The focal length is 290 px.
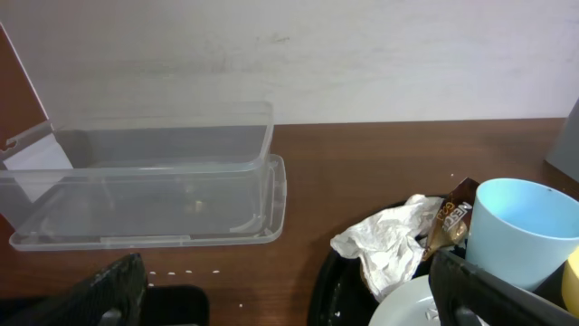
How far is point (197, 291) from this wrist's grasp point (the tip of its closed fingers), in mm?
168

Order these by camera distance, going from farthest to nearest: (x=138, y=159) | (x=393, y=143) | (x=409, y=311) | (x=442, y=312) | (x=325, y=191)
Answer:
(x=393, y=143) > (x=138, y=159) > (x=325, y=191) > (x=409, y=311) > (x=442, y=312)

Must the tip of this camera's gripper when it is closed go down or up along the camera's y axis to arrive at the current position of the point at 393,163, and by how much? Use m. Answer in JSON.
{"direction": "up", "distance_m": 0.034}

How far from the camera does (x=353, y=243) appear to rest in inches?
10.84

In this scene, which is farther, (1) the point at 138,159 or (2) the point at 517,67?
(2) the point at 517,67

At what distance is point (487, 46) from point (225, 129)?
0.50 metres

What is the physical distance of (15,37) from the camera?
0.56m

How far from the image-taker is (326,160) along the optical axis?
1.600ft

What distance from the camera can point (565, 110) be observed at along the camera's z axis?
0.59 meters

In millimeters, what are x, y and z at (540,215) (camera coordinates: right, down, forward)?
(223, 47, 259)

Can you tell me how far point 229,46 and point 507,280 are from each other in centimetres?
53.6

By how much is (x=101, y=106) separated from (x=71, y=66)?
9.0 cm

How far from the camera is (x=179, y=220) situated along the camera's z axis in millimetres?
331

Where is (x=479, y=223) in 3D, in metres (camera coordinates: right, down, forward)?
(0.162, 0.051, 0.249)

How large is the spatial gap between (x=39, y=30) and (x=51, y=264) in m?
0.48

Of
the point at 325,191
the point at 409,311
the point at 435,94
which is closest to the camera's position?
the point at 409,311

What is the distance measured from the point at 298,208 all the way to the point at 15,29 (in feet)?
2.09

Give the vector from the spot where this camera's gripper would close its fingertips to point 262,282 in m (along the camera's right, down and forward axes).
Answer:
(-0.026, 0.084, 0.194)

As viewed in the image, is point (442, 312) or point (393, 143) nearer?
point (442, 312)

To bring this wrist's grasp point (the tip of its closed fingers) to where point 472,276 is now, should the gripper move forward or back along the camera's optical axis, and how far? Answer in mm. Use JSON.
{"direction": "back", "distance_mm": 21}

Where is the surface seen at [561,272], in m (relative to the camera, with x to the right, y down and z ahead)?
(0.223, 0.089, 0.239)

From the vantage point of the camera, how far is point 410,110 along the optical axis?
0.60 meters

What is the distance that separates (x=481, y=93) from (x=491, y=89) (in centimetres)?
1.9

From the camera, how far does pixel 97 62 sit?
57.8cm

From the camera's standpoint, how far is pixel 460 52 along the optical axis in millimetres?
543

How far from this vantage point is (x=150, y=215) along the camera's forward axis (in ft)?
1.07

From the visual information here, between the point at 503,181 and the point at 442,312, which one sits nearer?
the point at 442,312
